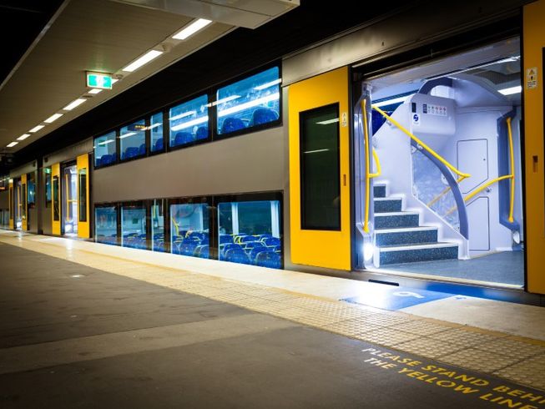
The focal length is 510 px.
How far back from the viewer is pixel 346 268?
6939mm

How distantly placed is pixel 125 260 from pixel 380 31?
6.56 m

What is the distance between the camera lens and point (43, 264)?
974 cm

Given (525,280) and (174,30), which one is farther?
(174,30)

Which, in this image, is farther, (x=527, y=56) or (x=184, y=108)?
(x=184, y=108)

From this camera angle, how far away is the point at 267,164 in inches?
336

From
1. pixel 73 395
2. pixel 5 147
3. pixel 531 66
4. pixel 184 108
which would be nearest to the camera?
pixel 73 395

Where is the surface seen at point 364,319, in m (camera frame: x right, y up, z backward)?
(0.82, -1.02, -4.59)

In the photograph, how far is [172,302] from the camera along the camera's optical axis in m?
5.59

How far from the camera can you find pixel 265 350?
369 cm

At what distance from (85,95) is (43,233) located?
12869mm

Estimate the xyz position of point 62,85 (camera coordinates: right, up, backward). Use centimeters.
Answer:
(-446, 252, -1084)

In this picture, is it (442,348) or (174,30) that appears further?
(174,30)

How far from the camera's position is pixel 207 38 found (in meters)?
8.00

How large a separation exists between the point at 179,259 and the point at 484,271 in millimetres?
5822

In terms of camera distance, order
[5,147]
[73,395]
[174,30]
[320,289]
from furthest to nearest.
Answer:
[5,147]
[174,30]
[320,289]
[73,395]

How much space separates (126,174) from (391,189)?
7.62m

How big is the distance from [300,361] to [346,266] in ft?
11.9

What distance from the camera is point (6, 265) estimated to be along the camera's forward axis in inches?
383

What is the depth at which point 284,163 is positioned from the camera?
8.18 m

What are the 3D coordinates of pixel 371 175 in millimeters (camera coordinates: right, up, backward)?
(1337, 388, -6940)

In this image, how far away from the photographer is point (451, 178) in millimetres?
8680

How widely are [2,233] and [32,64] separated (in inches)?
698
